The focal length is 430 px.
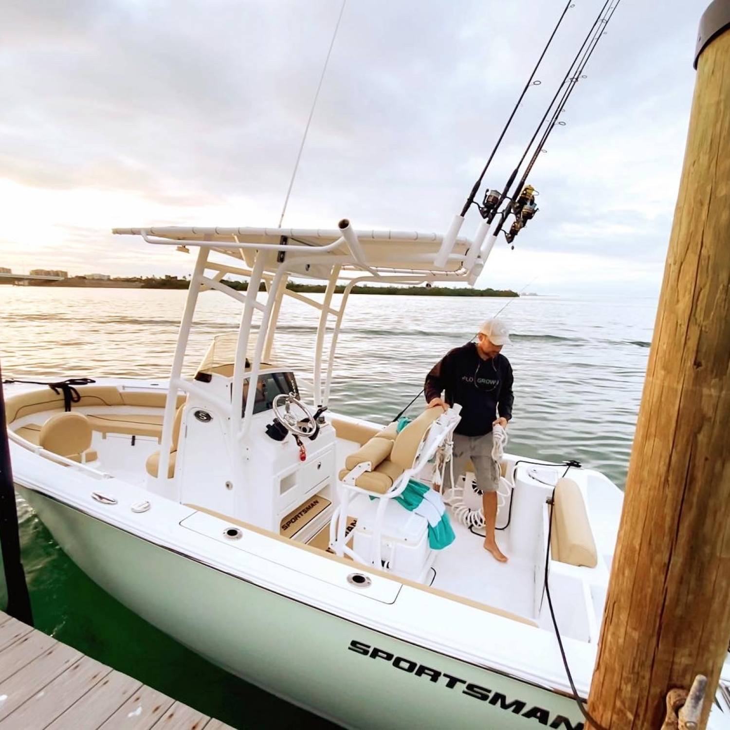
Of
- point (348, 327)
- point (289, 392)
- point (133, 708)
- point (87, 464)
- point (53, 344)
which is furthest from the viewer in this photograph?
point (348, 327)

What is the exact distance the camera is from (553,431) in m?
6.97

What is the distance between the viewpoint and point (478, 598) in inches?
98.2

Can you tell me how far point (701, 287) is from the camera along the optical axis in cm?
86

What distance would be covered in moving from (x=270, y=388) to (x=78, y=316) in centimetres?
2184

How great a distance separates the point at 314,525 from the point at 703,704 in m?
2.28

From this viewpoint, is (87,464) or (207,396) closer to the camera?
(207,396)

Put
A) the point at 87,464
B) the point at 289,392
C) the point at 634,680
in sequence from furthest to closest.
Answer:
the point at 87,464
the point at 289,392
the point at 634,680

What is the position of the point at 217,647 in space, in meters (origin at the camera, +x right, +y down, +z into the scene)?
(-0.73, 1.41, 2.12)

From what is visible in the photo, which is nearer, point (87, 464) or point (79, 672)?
point (79, 672)

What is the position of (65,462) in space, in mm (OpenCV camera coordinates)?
(-1917, 622, 2729)

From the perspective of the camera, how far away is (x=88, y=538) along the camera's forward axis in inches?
96.8

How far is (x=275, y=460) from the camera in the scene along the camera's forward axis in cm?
254

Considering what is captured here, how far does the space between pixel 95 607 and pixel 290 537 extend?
139 centimetres

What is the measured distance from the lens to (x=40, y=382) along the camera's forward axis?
4.30 m

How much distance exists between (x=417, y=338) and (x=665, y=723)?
16.5 meters

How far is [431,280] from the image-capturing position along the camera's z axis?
2988 mm

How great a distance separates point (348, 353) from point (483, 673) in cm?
1169

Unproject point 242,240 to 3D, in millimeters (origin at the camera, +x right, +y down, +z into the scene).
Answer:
(-702, -716, 2443)

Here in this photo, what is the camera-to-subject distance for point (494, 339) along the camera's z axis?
2693 mm

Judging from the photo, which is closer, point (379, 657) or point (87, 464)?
point (379, 657)

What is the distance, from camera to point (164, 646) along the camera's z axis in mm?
2555

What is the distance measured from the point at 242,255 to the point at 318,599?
2.12 meters
